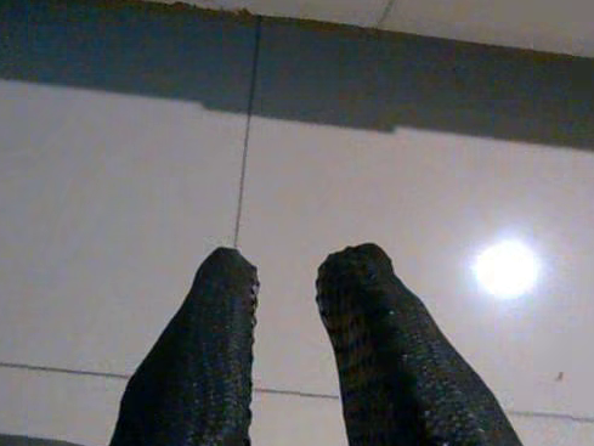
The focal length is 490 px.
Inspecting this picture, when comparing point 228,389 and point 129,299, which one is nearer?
point 228,389

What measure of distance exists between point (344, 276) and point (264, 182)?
59.8cm

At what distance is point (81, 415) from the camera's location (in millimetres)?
585

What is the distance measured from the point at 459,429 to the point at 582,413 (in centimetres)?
75.2

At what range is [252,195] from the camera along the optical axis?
0.673 meters

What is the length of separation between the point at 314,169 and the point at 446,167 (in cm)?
19.4

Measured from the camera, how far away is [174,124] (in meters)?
0.683

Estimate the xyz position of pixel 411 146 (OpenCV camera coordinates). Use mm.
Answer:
(163, -110, 718)

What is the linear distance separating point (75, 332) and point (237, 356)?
24.21 inches

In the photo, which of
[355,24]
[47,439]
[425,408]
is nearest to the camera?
[425,408]

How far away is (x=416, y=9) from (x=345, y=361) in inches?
25.62

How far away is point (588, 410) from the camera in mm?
677

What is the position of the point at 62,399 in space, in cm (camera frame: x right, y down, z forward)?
(-29.4, 22.1, 58.7)

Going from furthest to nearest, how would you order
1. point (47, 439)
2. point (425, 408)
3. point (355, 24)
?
point (355, 24) → point (47, 439) → point (425, 408)

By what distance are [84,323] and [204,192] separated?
0.233 m

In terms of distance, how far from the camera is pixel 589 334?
2.290 feet

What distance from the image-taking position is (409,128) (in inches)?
28.43

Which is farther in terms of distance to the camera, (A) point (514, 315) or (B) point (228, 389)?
(A) point (514, 315)

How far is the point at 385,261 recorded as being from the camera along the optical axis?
91 mm

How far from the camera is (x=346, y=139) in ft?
2.312

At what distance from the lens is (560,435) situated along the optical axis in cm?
66.9

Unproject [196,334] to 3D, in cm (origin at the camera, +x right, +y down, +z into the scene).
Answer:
(-1.4, 1.6, 6.8)

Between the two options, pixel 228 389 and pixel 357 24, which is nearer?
pixel 228 389
